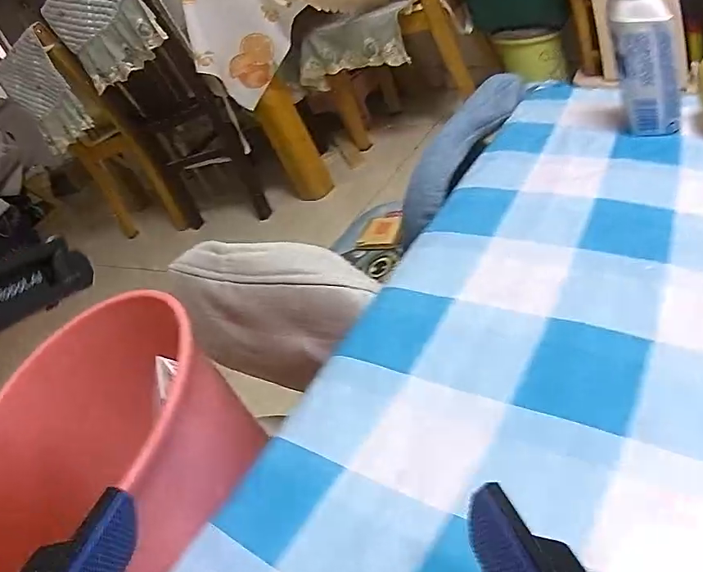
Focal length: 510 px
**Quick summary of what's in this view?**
A table with a blue and white checked cloth next to an open red bin, with chairs and another cloth-covered table in the background.

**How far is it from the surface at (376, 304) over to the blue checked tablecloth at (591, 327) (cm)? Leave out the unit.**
12.7

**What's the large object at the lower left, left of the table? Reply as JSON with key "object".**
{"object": "red bin"}

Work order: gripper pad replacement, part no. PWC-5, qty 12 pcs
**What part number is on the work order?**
PWC-5

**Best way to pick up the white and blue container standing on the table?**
Grip its sides, keep it upright

